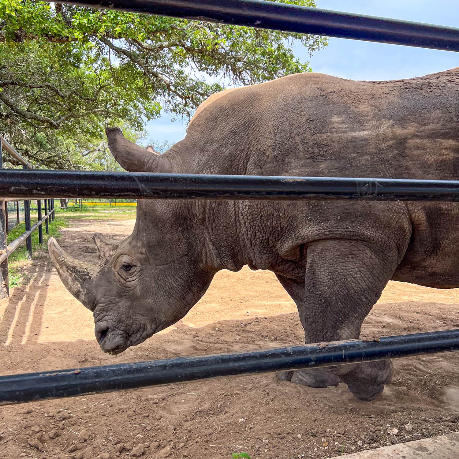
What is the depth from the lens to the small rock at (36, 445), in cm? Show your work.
Opposite edges: (28, 440), (46, 449)
Physical size across the line of sight ≈ 13.2 cm
Size in the image = √((46 - 28)² + (449 - 440)²) = 20 px
Focal length ≈ 400 px
Depth = focal length · physical size / size in the image = 400 · 13.2 / 20 = 264.0 cm
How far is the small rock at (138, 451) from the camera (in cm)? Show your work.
Opposite edges: (130, 456), (144, 446)
Physical size across the line of sight ≈ 10.2 cm
Size in the image = √((144 - 130)² + (456 - 446)²) = 17 px
Depth = focal length · physical size / size in the image = 400 · 10.2 / 17 = 240.0 cm
